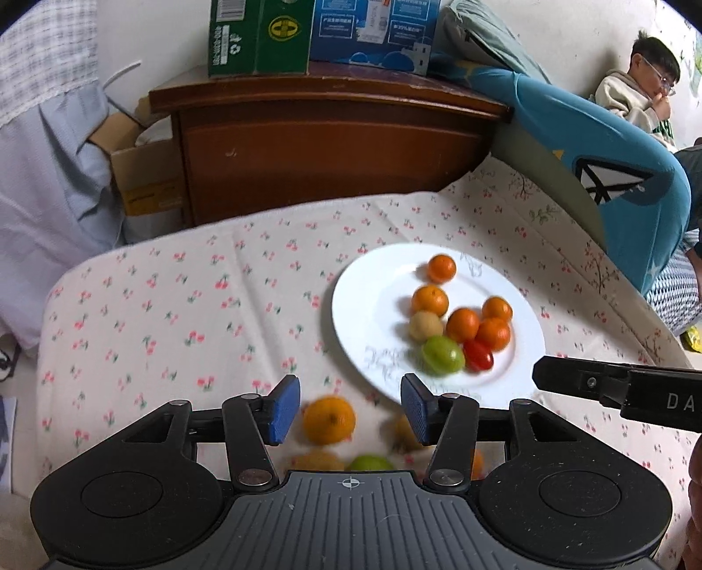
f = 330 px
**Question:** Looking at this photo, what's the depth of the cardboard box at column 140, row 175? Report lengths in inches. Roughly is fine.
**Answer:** 17 inches

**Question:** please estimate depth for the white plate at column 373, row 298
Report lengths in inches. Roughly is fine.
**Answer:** 12 inches

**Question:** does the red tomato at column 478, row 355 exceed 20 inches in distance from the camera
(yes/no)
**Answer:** no

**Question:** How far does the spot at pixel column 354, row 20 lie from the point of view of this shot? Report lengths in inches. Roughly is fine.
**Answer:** 17 inches

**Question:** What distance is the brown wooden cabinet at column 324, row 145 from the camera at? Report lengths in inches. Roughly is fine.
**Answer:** 15 inches

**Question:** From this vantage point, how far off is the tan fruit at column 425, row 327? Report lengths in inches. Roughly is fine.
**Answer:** 10 inches

